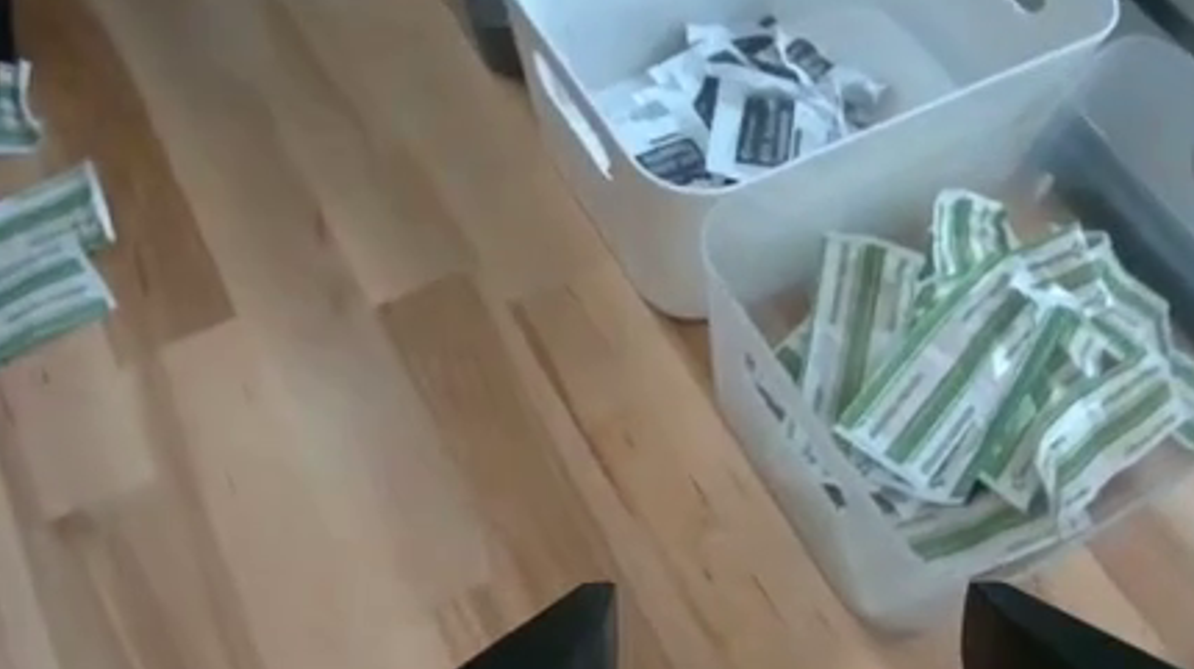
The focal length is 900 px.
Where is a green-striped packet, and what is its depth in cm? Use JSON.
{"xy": [873, 267], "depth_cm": 30.2}
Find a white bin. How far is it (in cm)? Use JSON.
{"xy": [914, 20], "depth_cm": 40.3}
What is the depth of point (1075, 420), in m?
0.299
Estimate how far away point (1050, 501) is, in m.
0.290
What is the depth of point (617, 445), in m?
0.317
